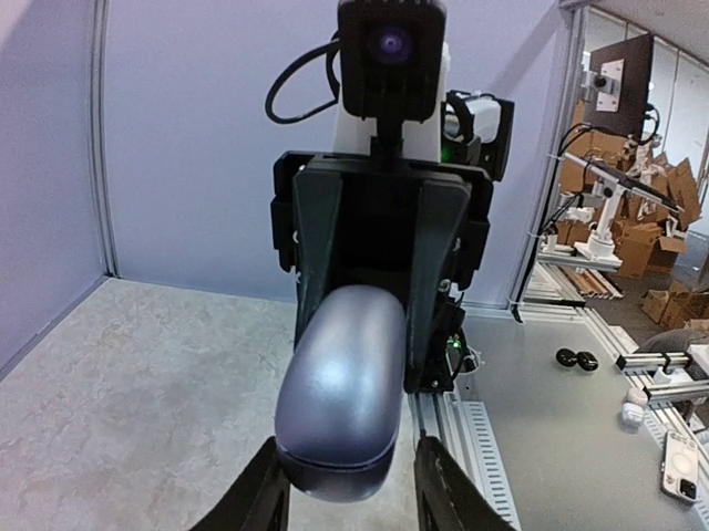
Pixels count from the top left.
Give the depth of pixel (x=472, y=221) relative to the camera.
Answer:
174 mm.
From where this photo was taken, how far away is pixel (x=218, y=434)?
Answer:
468 mm.
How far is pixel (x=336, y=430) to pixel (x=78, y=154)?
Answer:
899 mm.
